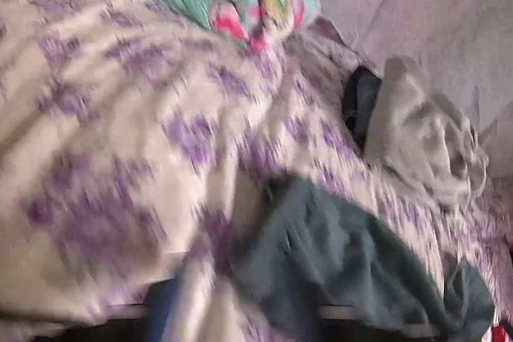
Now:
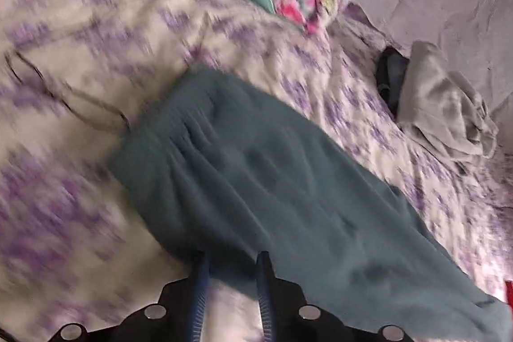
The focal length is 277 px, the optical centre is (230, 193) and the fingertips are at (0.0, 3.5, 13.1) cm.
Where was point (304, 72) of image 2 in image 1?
[221, 104]
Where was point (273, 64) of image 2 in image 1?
[165, 97]
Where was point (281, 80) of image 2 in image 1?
[167, 121]
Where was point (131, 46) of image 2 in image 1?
out of view
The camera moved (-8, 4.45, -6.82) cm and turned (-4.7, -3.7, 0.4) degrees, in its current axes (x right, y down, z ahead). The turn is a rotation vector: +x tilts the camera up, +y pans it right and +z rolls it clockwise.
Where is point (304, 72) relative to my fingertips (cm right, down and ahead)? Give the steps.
Match in image 1: (221, 104)
Lens distortion: too large to triangulate
Depth by eye ≈ 29.2 cm
Right of the camera ≈ 8.6 cm
Down from the camera ≈ -14.0 cm
Offset = (right, down, depth) - fingertips = (8.6, -14.0, 29.2) - (0.0, 3.5, 13.1) = (8.6, -17.5, 16.1) cm
Would the fingertips close on that exact spot? no
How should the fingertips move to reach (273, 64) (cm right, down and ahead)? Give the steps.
Match in image 1: (165, 97)
Lens distortion: too large to triangulate
Depth by eye ≈ 26.0 cm
Right of the camera ≈ 4.4 cm
Down from the camera ≈ -13.2 cm
Offset = (right, down, depth) - fingertips = (4.4, -13.2, 26.0) - (0.0, 3.5, 13.1) = (4.4, -16.7, 12.9) cm
Would the fingertips close on that exact spot? no
